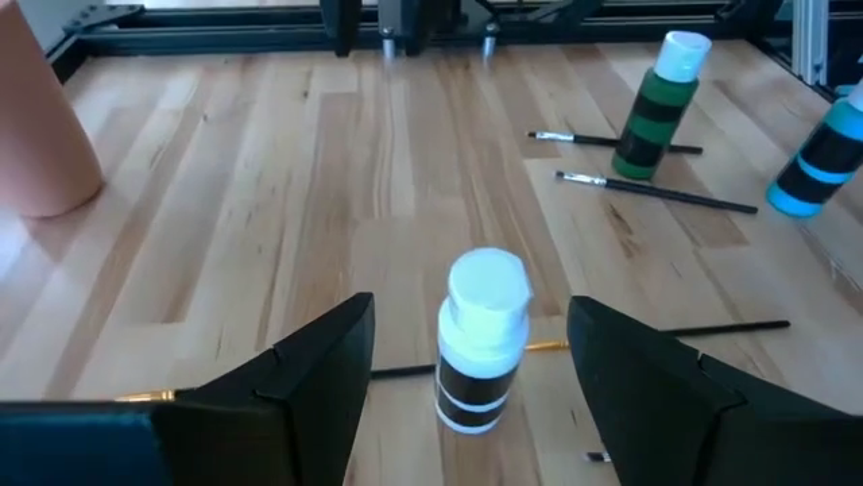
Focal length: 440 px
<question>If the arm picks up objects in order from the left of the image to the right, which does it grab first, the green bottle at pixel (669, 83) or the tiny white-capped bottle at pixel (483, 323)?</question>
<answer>The tiny white-capped bottle.</answer>
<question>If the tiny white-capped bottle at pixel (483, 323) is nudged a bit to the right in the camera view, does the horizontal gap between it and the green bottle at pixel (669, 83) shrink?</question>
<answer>Yes.</answer>
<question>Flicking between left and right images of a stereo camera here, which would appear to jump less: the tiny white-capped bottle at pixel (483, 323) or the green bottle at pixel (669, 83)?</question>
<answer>The green bottle.</answer>
